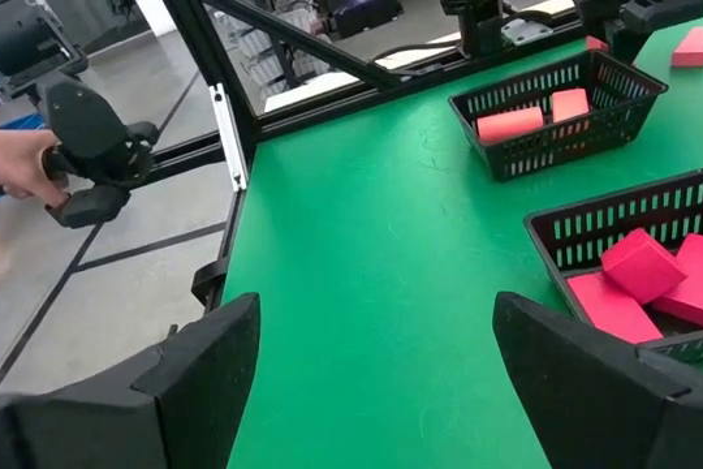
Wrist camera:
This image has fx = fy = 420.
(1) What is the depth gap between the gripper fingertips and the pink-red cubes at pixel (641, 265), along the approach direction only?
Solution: 126 mm
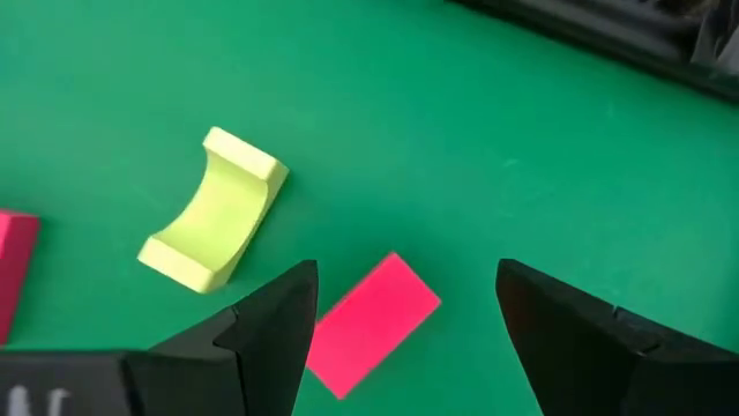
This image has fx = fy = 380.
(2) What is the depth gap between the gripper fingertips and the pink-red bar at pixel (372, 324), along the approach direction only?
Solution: 31 mm
